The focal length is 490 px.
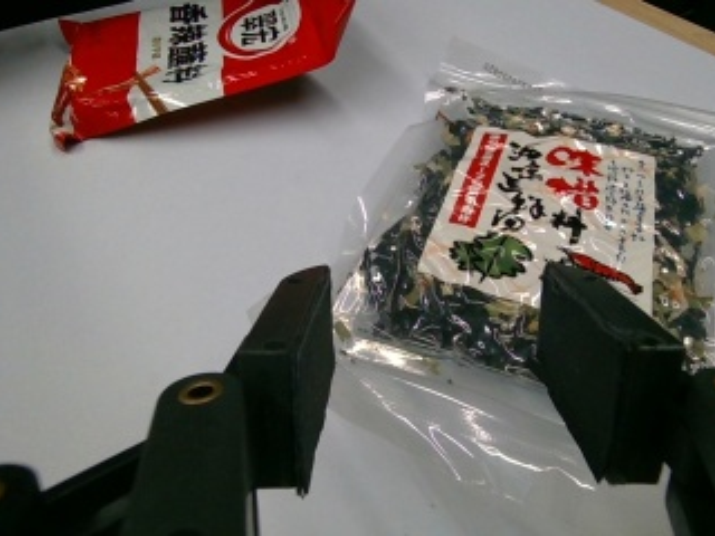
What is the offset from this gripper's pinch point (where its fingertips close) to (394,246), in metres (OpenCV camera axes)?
(-0.001, -0.016, 0.109)

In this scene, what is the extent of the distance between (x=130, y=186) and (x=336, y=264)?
13.8 cm

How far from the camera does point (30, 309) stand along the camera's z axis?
9.39 inches

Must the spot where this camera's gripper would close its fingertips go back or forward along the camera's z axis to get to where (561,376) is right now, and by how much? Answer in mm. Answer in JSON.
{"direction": "back", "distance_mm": 23}

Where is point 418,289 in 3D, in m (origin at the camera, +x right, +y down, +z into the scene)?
(0.026, 0.009, 0.206)

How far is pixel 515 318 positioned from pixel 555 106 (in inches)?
6.37

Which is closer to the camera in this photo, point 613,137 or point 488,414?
point 488,414

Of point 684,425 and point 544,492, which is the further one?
point 544,492

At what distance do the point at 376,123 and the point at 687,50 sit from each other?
24.6cm

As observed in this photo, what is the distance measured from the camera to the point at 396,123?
0.31m

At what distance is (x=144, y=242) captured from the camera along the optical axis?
10.23 inches

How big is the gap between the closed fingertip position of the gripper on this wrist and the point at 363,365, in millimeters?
88

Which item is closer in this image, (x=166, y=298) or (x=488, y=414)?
(x=488, y=414)

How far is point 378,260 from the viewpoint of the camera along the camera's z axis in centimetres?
21.7

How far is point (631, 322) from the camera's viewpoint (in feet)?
0.24

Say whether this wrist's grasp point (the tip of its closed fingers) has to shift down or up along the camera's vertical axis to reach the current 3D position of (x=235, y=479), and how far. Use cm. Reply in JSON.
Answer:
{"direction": "down", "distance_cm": 1.6}

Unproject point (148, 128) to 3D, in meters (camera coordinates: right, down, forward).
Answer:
(-0.134, -0.090, 0.323)

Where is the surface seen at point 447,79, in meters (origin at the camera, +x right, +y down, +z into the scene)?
(0.060, -0.125, 0.318)

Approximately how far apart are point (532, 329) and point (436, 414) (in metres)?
0.05

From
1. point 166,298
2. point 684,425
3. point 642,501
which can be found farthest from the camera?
point 166,298

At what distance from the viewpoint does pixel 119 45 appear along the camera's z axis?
347mm

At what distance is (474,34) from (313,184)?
0.657ft

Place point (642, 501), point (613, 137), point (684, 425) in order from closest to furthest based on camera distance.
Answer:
1. point (684, 425)
2. point (642, 501)
3. point (613, 137)

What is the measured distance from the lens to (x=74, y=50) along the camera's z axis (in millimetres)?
350

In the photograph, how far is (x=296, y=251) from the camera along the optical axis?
0.25m

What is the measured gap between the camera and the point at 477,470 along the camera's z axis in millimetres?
172

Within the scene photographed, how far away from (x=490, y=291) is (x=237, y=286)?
118 millimetres
